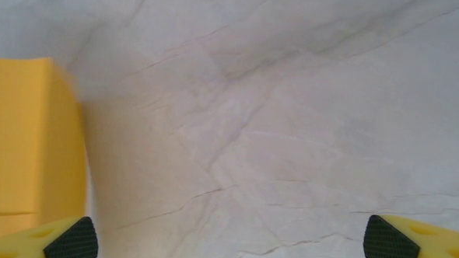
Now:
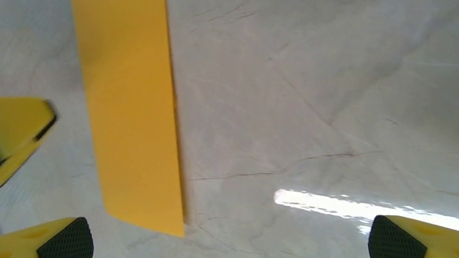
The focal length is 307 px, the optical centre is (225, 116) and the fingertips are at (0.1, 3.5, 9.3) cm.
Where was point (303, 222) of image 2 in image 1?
[194, 247]
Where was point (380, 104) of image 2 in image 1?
[233, 156]
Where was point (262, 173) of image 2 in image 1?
[167, 213]
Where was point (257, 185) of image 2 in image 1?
[163, 224]
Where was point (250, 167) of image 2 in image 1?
[158, 210]
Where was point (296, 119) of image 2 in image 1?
[188, 170]
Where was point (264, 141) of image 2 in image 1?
[168, 189]
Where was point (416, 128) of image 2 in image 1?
[252, 168]
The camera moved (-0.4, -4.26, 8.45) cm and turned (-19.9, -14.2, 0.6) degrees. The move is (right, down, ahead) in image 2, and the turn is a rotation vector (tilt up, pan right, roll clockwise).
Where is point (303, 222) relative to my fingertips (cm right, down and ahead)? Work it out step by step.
Same point in image 1: (194, 247)
Lens distortion: small
Corrected for the turn = (194, 247) rotated by (19.9, 14.2, -0.6) degrees = (271, 133)
Disparity in y = 133 - 222 = -89 px
Pixels from centre = 133 - 116 = 17 px
Depth = (focal length * move down - pixels from centre * move ahead) / disparity = (307 * (-4.26) - 17 * 8.45) / (-89) = (-1307.82 - 143.65) / (-89) = -1451.47 / (-89) = 16.3 cm
Right of the camera = (x - centre x) * depth / focal length = (303 - 225) * 16.3 / 307 = 4.1 cm
Down from the camera = (y - centre y) * depth / focal length = (222 - 116) * 16.3 / 307 = 5.6 cm
From the fingertips = (right, down, depth) - fingertips = (4.1, 5.6, 16.3) - (0.1, 3.5, 9.3) = (4.0, 2.1, 7.0) cm
Between the fingers? no
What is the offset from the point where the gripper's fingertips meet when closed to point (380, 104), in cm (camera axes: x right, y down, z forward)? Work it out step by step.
Same point in image 1: (233, 156)
Lens distortion: small
Corrected for the turn = (233, 156) rotated by (19.9, 14.2, -0.6) degrees = (313, 46)
Disparity in x = 313 - 380 = -67 px
Pixels from centre = 313 - 225 = 88 px
Depth = (focal length * move right - pixels from centre * move ahead) / disparity = (307 * (-0.4) - 88 * 8.45) / (-67) = (-122.8 - 743.6) / (-67) = -866.4 / (-67) = 12.9 cm
Right of the camera = (x - centre x) * depth / focal length = (380 - 225) * 12.9 / 307 = 6.5 cm
Down from the camera = (y - centre y) * depth / focal length = (104 - 116) * 12.9 / 307 = -0.5 cm
From the fingertips = (right, down, depth) - fingertips = (6.5, -0.5, 12.9) - (0.1, 3.5, 9.3) = (6.4, -4.0, 3.6) cm
Between the fingers? no
